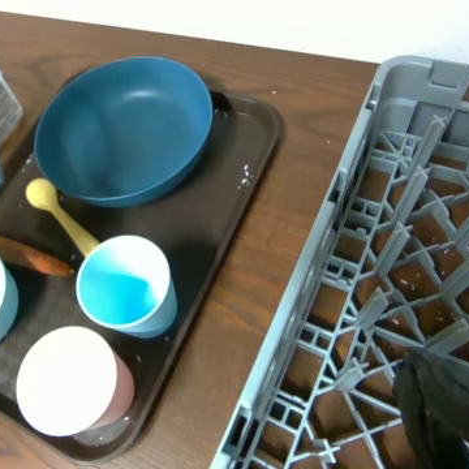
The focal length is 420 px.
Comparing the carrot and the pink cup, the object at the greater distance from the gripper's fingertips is the carrot.
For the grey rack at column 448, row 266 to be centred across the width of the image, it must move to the left.
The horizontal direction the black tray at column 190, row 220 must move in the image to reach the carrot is left.
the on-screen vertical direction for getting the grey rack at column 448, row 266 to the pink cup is down
